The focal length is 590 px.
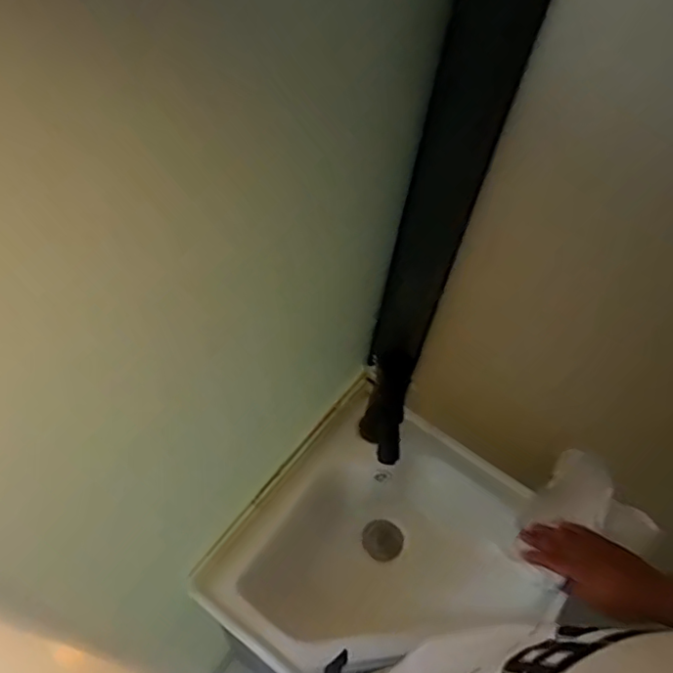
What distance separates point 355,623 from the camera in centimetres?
81.0

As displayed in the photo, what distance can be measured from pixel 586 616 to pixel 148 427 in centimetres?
59.1

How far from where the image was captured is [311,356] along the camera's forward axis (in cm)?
80.9

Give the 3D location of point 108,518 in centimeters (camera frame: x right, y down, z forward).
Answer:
(-30.5, 24.4, 77.6)

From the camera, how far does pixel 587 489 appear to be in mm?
776

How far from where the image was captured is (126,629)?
78.9 centimetres

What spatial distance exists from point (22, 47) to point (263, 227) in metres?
0.30

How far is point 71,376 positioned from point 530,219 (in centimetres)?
58.6

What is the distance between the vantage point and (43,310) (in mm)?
731

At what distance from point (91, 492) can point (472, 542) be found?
0.51 m

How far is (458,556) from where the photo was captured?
0.81m

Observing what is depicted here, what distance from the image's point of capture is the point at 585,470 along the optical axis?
2.543 feet

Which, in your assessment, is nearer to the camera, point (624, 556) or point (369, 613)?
point (624, 556)

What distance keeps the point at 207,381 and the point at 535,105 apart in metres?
0.52

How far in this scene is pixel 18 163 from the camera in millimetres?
648

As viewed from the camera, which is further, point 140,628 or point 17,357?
point 140,628

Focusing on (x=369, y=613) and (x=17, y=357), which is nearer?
(x=17, y=357)

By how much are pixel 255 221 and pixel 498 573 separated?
0.55m

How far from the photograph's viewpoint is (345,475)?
85.5 cm

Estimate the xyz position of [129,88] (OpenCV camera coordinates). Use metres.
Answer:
(-0.217, -0.259, 0.612)

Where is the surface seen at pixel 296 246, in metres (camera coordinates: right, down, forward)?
(-0.048, -0.110, 0.713)
